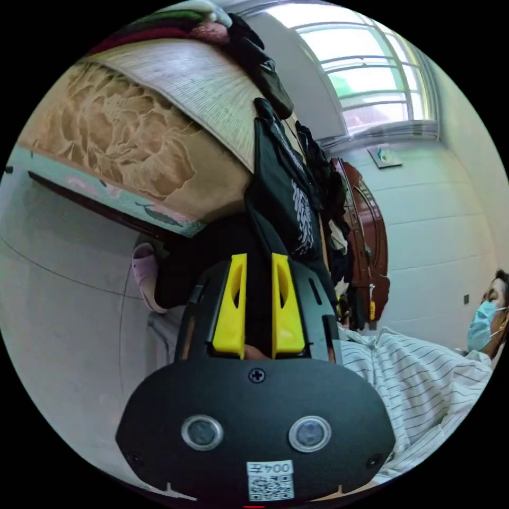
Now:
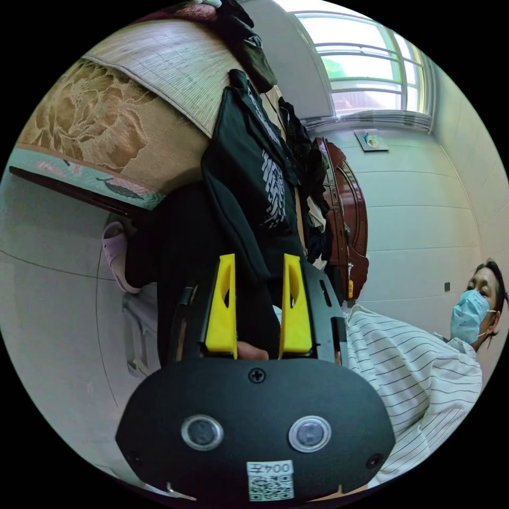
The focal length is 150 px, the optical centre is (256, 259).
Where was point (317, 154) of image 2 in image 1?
[337, 176]
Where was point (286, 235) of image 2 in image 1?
[313, 261]
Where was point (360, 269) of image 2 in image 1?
[381, 289]
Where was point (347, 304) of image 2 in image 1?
[368, 326]
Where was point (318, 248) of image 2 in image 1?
[341, 271]
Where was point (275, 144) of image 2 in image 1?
[301, 172]
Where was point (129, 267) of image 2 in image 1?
[159, 289]
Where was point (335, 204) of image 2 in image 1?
[355, 224]
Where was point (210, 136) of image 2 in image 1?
[252, 171]
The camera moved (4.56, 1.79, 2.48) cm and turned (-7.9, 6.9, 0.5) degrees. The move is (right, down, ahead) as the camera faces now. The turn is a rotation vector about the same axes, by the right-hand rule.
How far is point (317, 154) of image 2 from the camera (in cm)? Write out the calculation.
Same point in image 1: (337, 176)
Lens distortion: too large to triangulate
Depth ≈ 83.2 cm
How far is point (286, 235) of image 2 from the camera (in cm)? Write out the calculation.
Same point in image 1: (313, 261)
Lens distortion: small
Corrected for the turn = (313, 261) rotated by (7.9, -6.9, -0.5) degrees = (293, 240)
Disparity in x = 293 - 286 = 7 px, too small to triangulate
Depth ≈ 58.8 cm
